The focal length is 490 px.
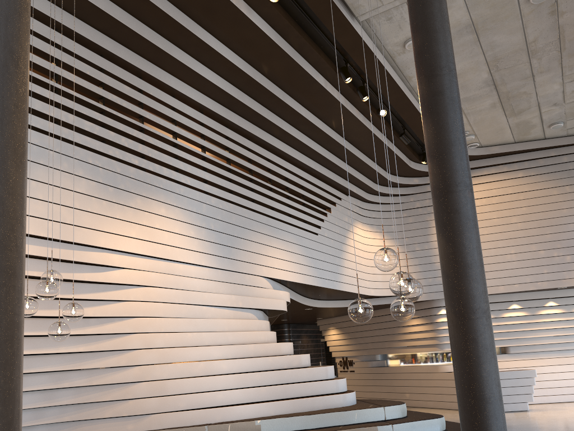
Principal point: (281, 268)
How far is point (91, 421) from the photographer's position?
5372mm

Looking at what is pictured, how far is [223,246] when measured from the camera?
7125mm

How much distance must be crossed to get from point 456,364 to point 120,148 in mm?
4372

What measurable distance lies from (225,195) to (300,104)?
2.26 m

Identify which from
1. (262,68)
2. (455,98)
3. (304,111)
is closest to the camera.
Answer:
(455,98)

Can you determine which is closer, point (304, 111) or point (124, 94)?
point (124, 94)

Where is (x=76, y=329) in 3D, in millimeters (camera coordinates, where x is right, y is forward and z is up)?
(-2151, 5193, -631)

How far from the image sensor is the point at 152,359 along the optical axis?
5.62m

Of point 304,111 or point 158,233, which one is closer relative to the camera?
point 158,233

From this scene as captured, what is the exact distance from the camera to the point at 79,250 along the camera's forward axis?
5.07 m

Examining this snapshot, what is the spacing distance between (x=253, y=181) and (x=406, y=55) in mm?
3136

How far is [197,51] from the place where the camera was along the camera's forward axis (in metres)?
6.44

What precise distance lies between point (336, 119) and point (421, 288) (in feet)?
20.9

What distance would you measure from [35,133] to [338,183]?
7055 millimetres

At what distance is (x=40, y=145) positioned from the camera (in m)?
4.81

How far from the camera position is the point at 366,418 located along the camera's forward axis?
6051 millimetres

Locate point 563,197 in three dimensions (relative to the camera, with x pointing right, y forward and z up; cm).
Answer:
(654, 1147, 166)

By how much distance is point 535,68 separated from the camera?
845cm

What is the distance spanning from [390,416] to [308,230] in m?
4.38

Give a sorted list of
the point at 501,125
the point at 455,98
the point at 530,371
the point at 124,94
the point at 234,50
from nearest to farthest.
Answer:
the point at 455,98 < the point at 124,94 < the point at 234,50 < the point at 501,125 < the point at 530,371

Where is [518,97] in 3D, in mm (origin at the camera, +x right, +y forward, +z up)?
(4531, 9449, 3268)

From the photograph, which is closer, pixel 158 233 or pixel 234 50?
pixel 158 233

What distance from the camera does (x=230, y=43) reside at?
261 inches
